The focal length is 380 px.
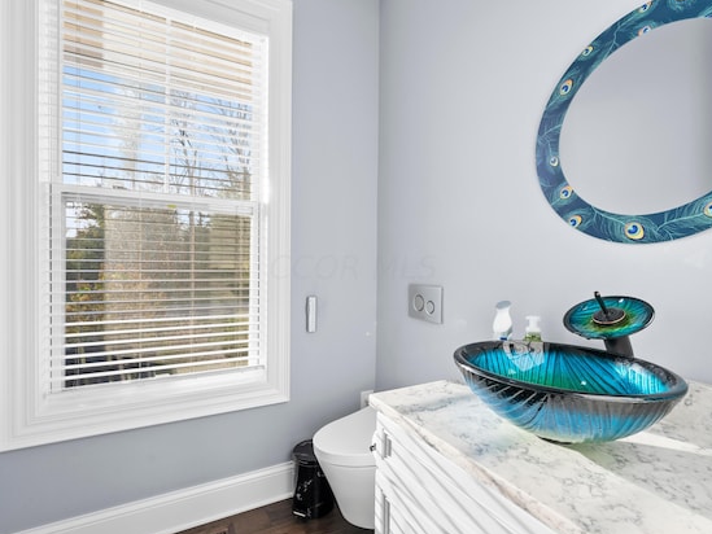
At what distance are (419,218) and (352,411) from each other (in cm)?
107

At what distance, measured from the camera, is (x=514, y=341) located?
3.23 feet

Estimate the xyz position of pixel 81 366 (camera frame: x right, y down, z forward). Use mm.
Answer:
(-1046, 378, 1452)

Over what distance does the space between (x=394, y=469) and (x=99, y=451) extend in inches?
49.9

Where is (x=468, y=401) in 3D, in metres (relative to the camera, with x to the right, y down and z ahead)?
(0.28, 0.33, 0.95)

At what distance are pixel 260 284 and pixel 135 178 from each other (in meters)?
0.68

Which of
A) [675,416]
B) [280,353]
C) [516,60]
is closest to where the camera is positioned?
[675,416]

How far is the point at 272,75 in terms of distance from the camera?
176 centimetres

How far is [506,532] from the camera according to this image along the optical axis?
0.60m

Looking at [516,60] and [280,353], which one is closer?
[516,60]

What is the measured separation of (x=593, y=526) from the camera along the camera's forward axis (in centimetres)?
49

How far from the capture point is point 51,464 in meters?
1.41

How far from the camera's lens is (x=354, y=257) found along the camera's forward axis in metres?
2.00

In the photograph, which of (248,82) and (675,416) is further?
(248,82)

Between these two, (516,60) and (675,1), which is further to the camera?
(516,60)

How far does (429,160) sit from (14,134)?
1541mm

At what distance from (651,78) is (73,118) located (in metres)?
1.86

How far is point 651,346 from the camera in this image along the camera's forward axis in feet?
3.14

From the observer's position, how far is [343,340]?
198cm

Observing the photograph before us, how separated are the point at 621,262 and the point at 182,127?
1.68 metres

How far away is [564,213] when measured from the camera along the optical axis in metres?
1.12

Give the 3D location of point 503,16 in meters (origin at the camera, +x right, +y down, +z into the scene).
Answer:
(0.51, -0.87, 1.33)

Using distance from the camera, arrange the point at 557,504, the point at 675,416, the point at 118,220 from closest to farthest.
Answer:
the point at 557,504 < the point at 675,416 < the point at 118,220
